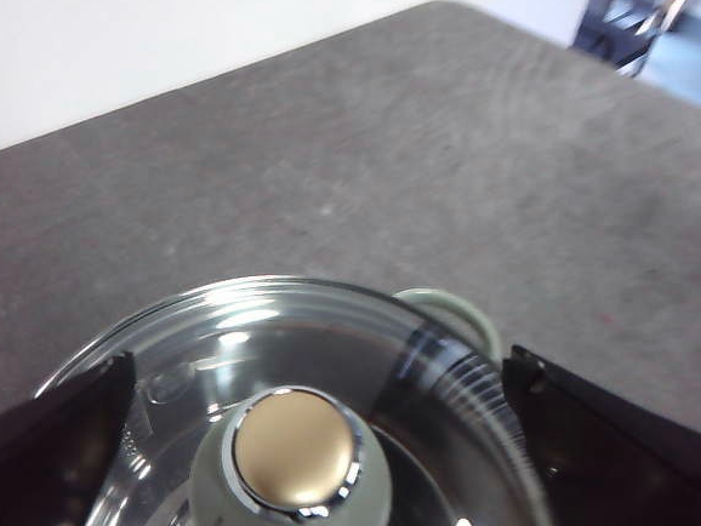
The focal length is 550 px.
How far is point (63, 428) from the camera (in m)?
0.10
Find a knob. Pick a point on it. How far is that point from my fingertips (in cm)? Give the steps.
Where the fingertips would meet: pixel (321, 366), depth ≈ 13.3 cm
Knob: pixel (295, 455), depth ≈ 17.8 cm
Forward = object depth − fingertip depth = 17.8 − 13.3 = 4.5 cm
Right of the fingertips ≈ -0.8 cm
Down from the fingertips ≈ 3.8 cm
Distance = √(forward² + right² + down²) = √(4.5² + (-0.8)² + 3.8²) = 5.9 cm
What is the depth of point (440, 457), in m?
0.30
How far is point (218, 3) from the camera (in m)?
0.65
